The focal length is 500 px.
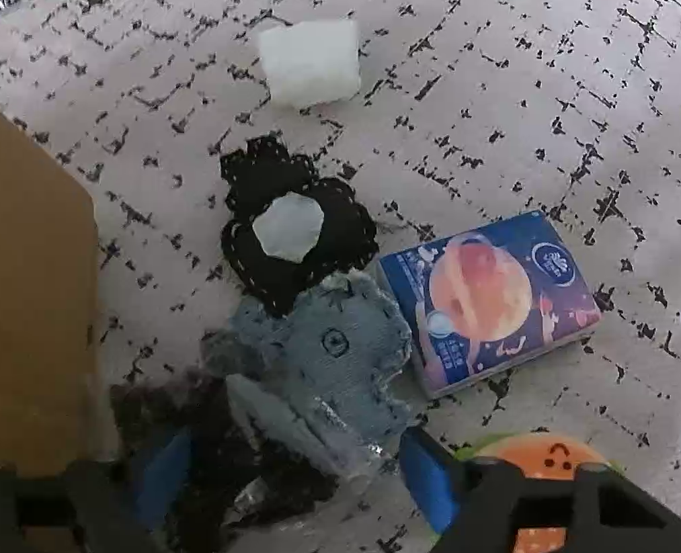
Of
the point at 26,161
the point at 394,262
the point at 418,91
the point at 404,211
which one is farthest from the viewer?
the point at 418,91

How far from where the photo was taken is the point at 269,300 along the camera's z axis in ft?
0.580

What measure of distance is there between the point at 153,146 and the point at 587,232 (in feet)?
0.639

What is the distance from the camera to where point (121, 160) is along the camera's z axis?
210 mm

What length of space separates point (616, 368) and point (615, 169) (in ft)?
0.307

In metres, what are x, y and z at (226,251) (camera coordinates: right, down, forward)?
(-0.043, -0.010, 0.185)

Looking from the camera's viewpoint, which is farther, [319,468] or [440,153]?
[440,153]

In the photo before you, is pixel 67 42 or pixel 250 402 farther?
pixel 67 42

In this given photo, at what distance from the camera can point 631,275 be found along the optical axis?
18.9 cm

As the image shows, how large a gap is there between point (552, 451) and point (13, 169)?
184mm

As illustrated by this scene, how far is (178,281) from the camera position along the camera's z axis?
0.190 m

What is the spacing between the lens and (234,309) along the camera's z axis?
18.5cm

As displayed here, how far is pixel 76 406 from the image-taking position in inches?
5.67

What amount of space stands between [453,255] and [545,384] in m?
0.059

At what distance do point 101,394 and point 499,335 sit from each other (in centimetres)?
14.3

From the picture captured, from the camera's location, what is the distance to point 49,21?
23.7cm

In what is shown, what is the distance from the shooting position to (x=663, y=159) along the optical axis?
21.0cm

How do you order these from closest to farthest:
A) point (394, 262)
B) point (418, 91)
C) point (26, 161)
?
point (26, 161)
point (394, 262)
point (418, 91)

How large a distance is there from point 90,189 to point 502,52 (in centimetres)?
21.2

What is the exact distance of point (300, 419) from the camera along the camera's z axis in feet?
0.482

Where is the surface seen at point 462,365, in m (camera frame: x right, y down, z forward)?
(0.039, 0.028, 0.157)

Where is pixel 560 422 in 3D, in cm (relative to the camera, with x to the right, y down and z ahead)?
(8.2, 5.1, 16.6)

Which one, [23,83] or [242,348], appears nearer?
[242,348]
